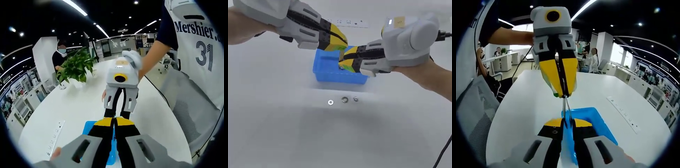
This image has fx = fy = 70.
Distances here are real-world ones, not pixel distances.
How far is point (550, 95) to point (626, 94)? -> ~61.5 centimeters
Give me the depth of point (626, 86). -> 67.7 centimeters or so.
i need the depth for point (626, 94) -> Depth: 49.7 centimeters.
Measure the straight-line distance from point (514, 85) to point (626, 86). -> Roughly 106.2 centimeters.
